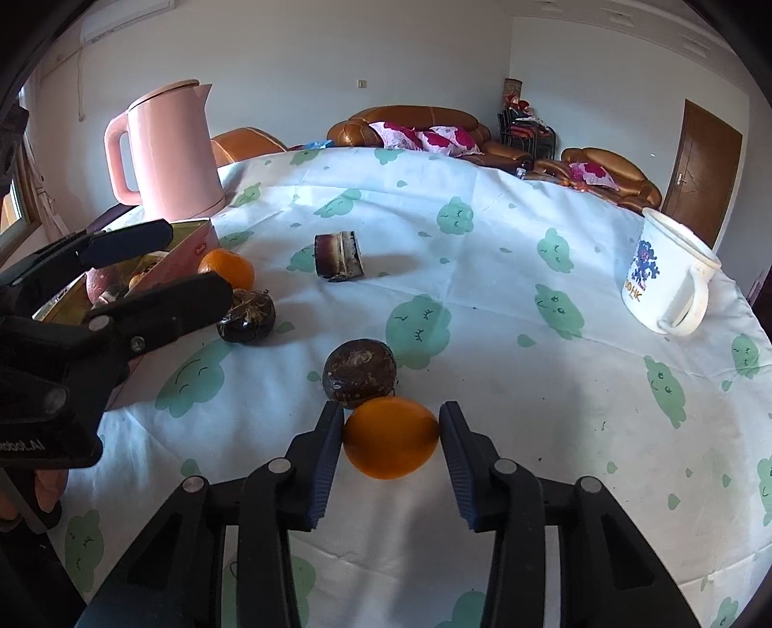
**Question:** Tapping the pink kettle on its right edge sends it which way, toward the centre or away from the centre of the image?
**Answer:** away from the centre

**Question:** From the camera's view, to catch the small orange at (391,445) before it topples sideways into the pink kettle, put the support on its right or left side?
**Answer:** left

**Question:** Calling sorted(objects, key=lambda o: o.y) on pixel coordinates with y pointing down, which is last, the small orange at (391,445) or the pink kettle?
**Answer:** the small orange

**Question:** If pixel rows were numbered from the bottom of the photo upward, which of the pink kettle or the dark round fruit at (360,370) would sit on a lower-numbered row?
**Answer:** the dark round fruit

**Question:** Suppose a sound pulse were emitted from the camera. Which would it hit later, the dark round fruit at (360,370) or the pink kettle?
**Answer:** the pink kettle

